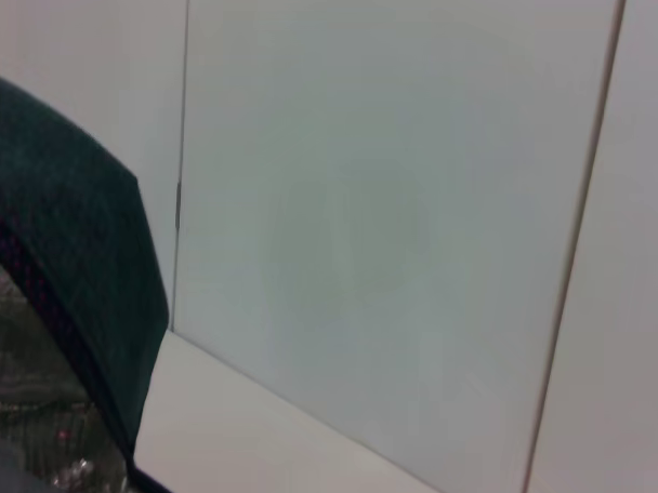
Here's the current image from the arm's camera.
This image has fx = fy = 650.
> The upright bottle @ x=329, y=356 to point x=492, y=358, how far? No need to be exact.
no upright bottle in view
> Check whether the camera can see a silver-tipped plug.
no
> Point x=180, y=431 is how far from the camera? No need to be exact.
roughly 52 cm
